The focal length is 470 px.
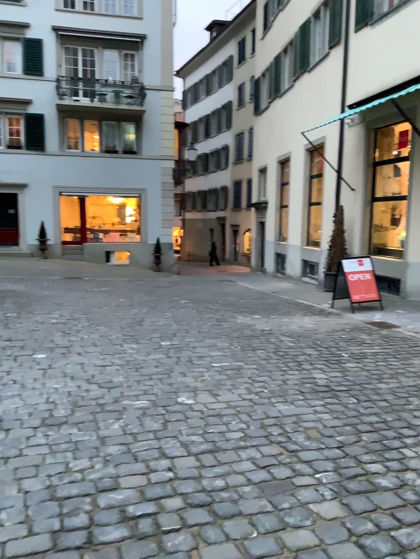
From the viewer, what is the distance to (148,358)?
4.57m

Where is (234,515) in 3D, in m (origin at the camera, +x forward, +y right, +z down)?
(2.10, 0.11, 1.09)

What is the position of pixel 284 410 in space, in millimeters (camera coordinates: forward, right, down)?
(3373, 546, 996)

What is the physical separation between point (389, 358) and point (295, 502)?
3.03 m

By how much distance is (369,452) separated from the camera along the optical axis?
2.77 metres

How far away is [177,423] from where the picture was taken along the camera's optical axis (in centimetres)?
307

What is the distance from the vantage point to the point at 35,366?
4090mm

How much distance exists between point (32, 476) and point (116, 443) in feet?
1.72

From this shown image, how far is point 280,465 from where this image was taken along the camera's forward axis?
8.41ft

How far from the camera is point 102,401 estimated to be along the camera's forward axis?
3.38 m

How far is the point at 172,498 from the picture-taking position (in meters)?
2.20

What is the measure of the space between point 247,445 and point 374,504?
0.80 meters

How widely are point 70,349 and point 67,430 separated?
6.28 feet

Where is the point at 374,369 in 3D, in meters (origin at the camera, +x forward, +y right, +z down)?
(4.48, 1.59, 0.92)

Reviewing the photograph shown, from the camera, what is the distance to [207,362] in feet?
14.9

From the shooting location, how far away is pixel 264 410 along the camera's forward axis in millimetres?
3365
